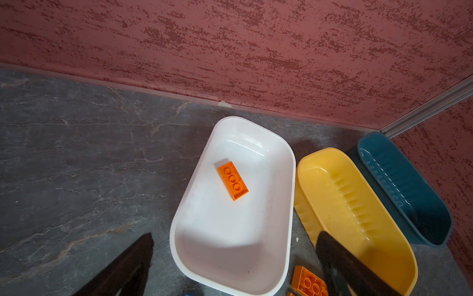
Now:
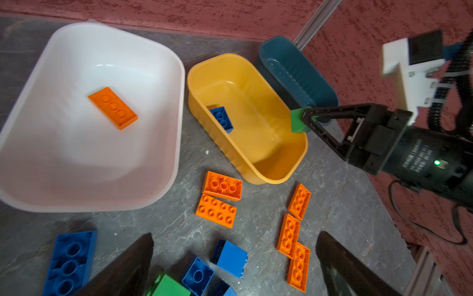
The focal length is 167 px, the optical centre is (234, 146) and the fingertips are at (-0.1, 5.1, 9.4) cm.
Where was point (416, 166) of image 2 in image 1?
out of view
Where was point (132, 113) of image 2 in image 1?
[245, 187]
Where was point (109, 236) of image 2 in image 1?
out of view
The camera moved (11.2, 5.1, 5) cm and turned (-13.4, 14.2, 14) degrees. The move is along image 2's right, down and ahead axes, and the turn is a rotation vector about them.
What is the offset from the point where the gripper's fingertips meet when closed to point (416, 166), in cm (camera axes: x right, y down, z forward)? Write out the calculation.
Same point in image 1: out of view, so can't triangulate
Depth by eye ≈ 16.5 cm
Right of the camera = (x - centre x) · depth / focal length = (416 - 234) · 16.5 / 167 = 18.0 cm
Down from the camera = (y - centre y) · depth / focal length = (166 - 146) · 16.5 / 167 = 2.0 cm
From the fingertips = (right, down, depth) - fingertips = (18.0, 2.0, 16.5) - (-0.1, 5.1, 9.4) = (18.1, -3.1, 7.1) cm
Would the fingertips close on that exact spot? no
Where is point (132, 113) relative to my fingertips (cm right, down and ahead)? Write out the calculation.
Same point in image 1: (245, 187)
Lens distortion: small
Without the rotation = (245, 187) rotated by (13.4, -14.2, -14) degrees = (209, 149)
Parallax in x = 209 - 132 = 77 px
Pixels from centre = 209 - 234 = -25 px
Depth = (focal length · move right - pixels from centre · move ahead) / parallax = (167 · 11.2 - (-25) · 5) / 77 = (1870.4 - (-125)) / 77 = 1995.4 / 77 = 25.9 cm
Right of the camera ≈ -15.8 cm
Down from the camera ≈ -4.9 cm
From the fingertips = (right, down, depth) - fingertips = (-15.8, -4.9, 25.9) - (-0.1, 5.1, 9.4) = (-15.7, -10.0, 16.5) cm
Would the fingertips close on that exact spot? no
